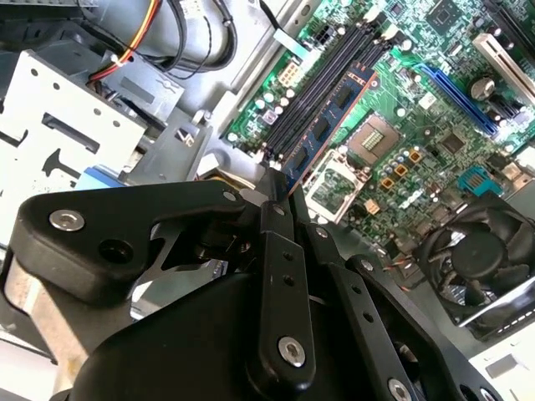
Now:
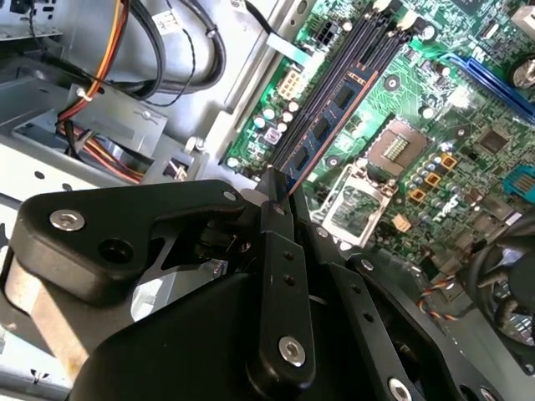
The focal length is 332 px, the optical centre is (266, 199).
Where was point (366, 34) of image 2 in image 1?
[356, 39]
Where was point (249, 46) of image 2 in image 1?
[258, 37]
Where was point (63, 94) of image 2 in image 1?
[96, 59]
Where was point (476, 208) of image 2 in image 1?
[435, 199]
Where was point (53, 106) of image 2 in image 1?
[84, 68]
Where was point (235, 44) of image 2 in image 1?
[245, 34]
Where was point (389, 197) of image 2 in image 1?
[364, 182]
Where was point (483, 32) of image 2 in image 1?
[450, 50]
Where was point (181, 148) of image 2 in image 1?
[189, 119]
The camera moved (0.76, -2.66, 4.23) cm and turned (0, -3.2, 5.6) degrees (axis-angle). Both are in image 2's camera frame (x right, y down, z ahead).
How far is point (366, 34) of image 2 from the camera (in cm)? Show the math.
In image 1: (356, 39)
Lens distortion: small
Corrected for the turn = (356, 39) rotated by (0, 3.2, -5.6) degrees = (360, 27)
Disparity in y = 27 - 34 = -7 px, too small to triangulate
Depth by eye: about 22.7 cm
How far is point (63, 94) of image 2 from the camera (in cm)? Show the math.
In image 1: (96, 59)
Lens distortion: small
Corrected for the turn = (96, 59) rotated by (0, 3.2, -5.6) degrees = (106, 79)
Disparity in x = 106 - 63 = 43 px
Pixels from centre = 106 - 266 = -160 px
Depth = (focal length * move right - pixels from centre * move ahead) / disparity = (332 * 0.76 - (-160) * 4.23) / 43 = (252.32 - (-676.8)) / 43 = 929.12 / 43 = 21.6 cm
